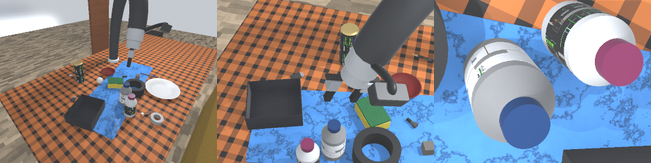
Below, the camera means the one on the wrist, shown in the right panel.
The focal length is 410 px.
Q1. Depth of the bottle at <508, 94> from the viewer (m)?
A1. Approx. 0.265 metres

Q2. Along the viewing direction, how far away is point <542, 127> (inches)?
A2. Approx. 10.2 inches

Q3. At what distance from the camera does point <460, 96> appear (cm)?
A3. Approx. 36.1 centimetres

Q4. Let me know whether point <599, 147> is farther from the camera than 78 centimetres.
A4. No

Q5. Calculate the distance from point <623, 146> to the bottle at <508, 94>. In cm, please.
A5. Approx. 20.0 centimetres

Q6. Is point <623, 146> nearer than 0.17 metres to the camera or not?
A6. No

